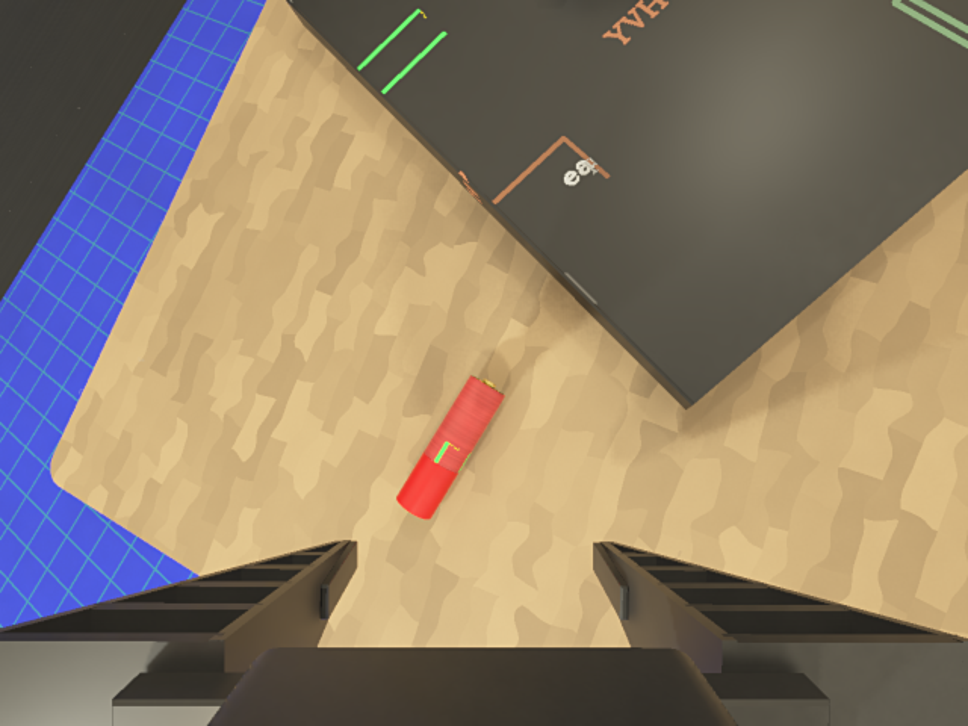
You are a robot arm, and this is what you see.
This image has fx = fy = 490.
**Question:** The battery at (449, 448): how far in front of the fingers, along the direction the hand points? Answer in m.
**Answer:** Roughly 0.035 metres ahead of the tips.

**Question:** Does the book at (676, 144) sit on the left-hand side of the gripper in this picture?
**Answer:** no

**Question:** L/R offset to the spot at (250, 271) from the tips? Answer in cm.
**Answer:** It's 9.9 centimetres to the left.

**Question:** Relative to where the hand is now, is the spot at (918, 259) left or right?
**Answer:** Looks like right.

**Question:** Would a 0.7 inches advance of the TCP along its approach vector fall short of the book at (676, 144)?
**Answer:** yes

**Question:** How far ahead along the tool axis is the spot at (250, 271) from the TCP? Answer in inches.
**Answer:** About 3.5 inches, forward only.

